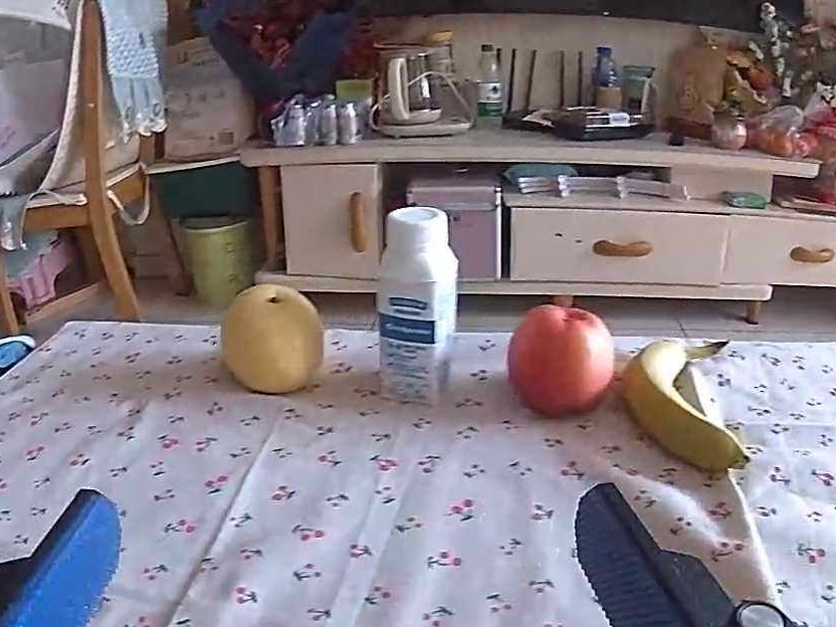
[request] The red apple is the target. Which way does the yellow pear have to move in the image to reach it, right or left?
[reply] right
[request] Where is the banana relative to the green bin @ <221, 261> in the image, left or right?
[reply] right
[request] In image coordinates, is the yellow pear located right or left of the TV cabinet @ <551, 226>?
[reply] left
[request] Is the yellow pear over 11 cm wide? Write 1 for yes and 0 for no.
[reply] 0
[request] Suppose the banana doesn't move. Would the green bin @ <221, 261> have to travel farther from the camera or closer to the camera to reach it?
[reply] closer
[request] On the screen, to get to the banana, which vertical direction does the green bin @ <221, 261> need to take?
[reply] down
[request] i need to know: does the TV cabinet @ <551, 226> go farther from the camera or closer to the camera when it's moved to the banana?
[reply] closer
[request] Does the green bin @ <221, 261> have to move farther from or closer to the camera to get to the yellow pear?
[reply] closer
